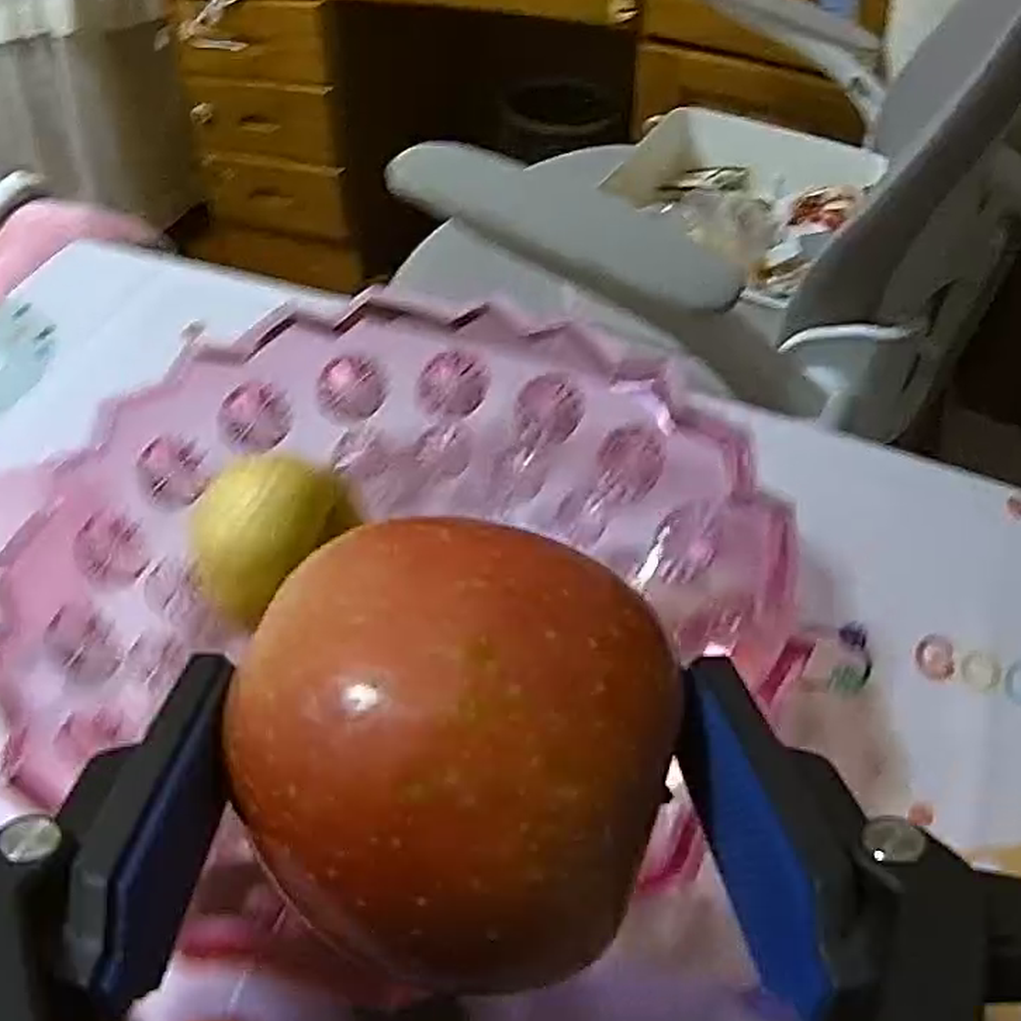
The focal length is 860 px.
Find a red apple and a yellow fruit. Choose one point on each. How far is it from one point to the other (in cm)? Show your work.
Red apple: at (452, 722), depth: about 9.1 cm
Yellow fruit: at (263, 514), depth: about 28.6 cm
Offset across the image: about 6.6 cm
Depth offset = 28.6 - 9.1 = 19.5 cm
Total distance = sqrt(offset across the image^2 + depth offset^2) = sqrt(6.6^2 + 19.5^2) = 20.6 cm
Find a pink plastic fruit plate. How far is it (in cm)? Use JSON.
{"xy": [483, 411], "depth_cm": 36.5}
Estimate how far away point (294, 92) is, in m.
1.340
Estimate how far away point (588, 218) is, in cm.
50.2
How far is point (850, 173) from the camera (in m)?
0.789
